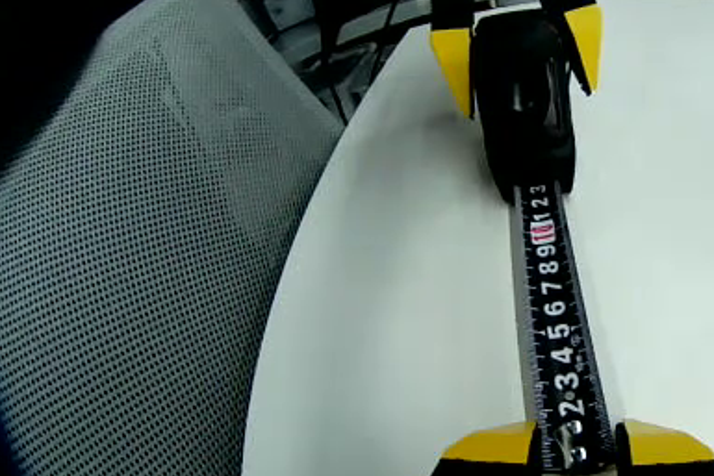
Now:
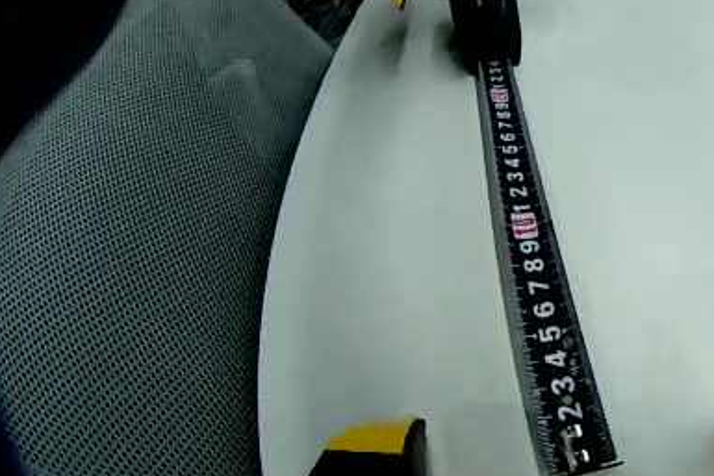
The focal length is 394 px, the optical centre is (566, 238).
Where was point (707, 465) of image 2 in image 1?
out of view
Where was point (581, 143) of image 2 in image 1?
[648, 335]
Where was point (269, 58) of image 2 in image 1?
[261, 134]
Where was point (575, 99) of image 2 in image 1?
[641, 257]
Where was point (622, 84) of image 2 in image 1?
[701, 235]
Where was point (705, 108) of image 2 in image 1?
out of view
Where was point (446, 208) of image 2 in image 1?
[460, 418]
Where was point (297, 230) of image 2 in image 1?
[276, 389]
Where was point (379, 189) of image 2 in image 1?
[374, 364]
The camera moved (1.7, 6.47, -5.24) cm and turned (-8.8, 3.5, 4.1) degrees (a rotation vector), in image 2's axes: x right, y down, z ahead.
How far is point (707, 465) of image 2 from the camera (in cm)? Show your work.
Match in image 1: out of view, so can't triangulate
Depth ≈ 12.2 cm
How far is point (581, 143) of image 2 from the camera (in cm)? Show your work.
Match in image 1: (648, 335)
Lens distortion: small
Without the rotation = (648, 335) rotated by (8.8, -3.5, -4.1) degrees = (626, 267)
Parallax in y = 267 − 143 = 124 px
Pixels from centre = 267 − 238 = 29 px
Depth = (focal length × move down − pixels from centre × move ahead) / parallax = (394 × 6.47 − 29 × (-5.24)) / 124 = (2549.18 − (-151.96)) / 124 = 2701.14 / 124 = 21.8 cm
